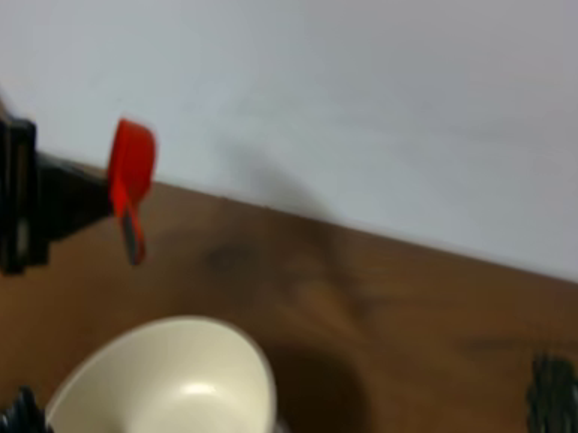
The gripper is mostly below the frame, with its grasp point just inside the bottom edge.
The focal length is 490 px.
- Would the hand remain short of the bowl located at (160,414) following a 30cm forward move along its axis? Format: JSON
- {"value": false}
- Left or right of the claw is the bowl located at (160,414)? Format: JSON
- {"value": "left"}
